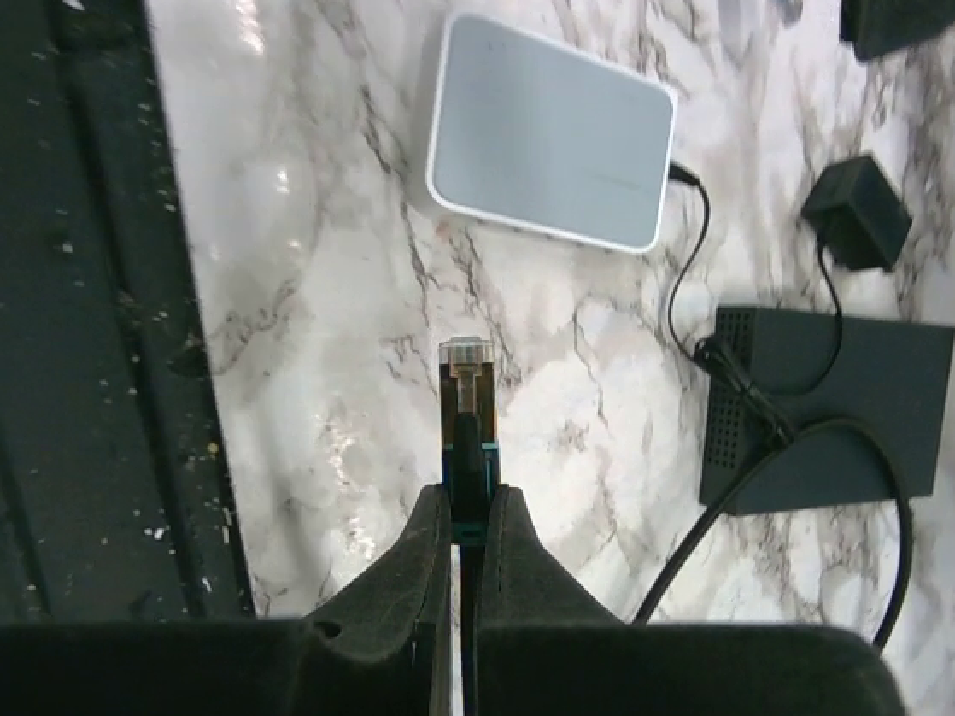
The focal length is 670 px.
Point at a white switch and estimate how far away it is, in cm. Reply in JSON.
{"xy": [550, 134], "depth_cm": 25.0}
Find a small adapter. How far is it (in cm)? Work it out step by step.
Pixel: (861, 214)
Endpoints: (825, 169), (894, 267)
Size in pixels = √((894 − 825)² + (267 − 169)²) = 120 px
Actual size ≈ 6.1 cm
Depth = focal length × actual size ÷ size in pixels = 670 × 6.1 ÷ 120 = 34.1 cm
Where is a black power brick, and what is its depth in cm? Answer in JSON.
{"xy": [827, 410], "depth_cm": 33.4}
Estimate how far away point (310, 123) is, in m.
0.232
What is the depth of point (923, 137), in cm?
38.1
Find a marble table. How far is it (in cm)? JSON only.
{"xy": [349, 342], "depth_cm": 24.8}
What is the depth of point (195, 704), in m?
0.032
